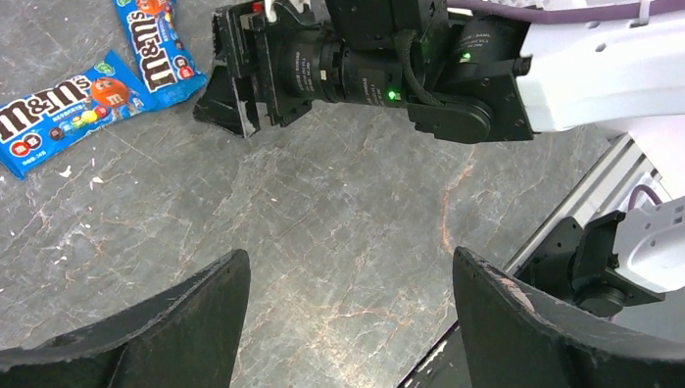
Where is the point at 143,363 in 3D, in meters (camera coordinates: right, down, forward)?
(-0.035, 0.030, 0.075)

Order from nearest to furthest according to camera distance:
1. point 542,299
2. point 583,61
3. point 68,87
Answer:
point 542,299, point 583,61, point 68,87

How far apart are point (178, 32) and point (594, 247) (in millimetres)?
471

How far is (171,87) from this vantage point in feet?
1.342

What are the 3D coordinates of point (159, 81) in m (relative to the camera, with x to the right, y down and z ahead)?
(-0.172, -0.105, 0.405)

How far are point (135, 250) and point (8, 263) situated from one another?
0.303 ft

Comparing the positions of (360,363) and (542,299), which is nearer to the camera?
(542,299)

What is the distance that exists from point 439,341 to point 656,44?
1.114 feet

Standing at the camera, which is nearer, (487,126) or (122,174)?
(487,126)

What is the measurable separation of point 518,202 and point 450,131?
29.9 centimetres

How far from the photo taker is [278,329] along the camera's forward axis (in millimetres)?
396

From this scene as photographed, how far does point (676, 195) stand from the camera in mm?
635

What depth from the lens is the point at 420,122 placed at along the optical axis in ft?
0.961

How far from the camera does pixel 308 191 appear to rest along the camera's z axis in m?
0.444

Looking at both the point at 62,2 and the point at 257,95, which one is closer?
the point at 257,95

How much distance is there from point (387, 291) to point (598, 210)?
34.5 centimetres

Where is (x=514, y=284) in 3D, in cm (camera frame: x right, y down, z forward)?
(4.4, 2.3, 10.6)

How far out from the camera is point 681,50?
0.198 meters

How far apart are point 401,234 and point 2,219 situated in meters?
0.362

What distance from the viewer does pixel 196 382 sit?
0.098 meters

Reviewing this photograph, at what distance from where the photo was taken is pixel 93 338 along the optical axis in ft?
0.249

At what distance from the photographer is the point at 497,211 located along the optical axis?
0.518 meters

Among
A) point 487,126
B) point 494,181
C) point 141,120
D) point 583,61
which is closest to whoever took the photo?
point 583,61
